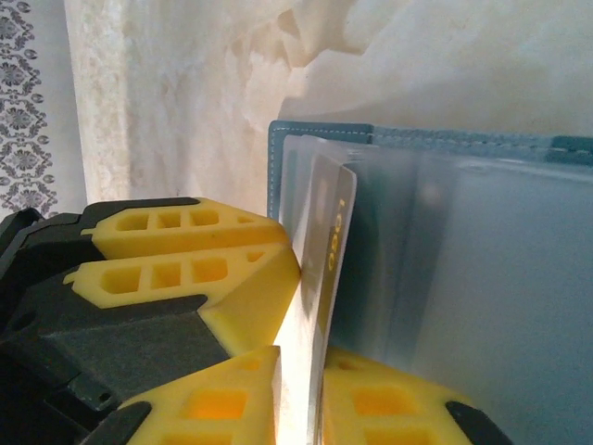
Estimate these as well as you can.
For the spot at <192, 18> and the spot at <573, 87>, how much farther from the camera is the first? The spot at <192, 18> is 12cm farther back.
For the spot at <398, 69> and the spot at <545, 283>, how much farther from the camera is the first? The spot at <398, 69> is 3cm farther back.
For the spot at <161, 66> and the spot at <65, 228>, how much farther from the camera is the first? The spot at <161, 66> is 12cm farther back.
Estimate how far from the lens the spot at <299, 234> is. 13cm, roughly.
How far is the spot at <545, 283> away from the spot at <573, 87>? Estimated: 4cm.
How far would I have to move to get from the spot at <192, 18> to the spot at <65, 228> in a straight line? Roughly 13cm in a straight line.
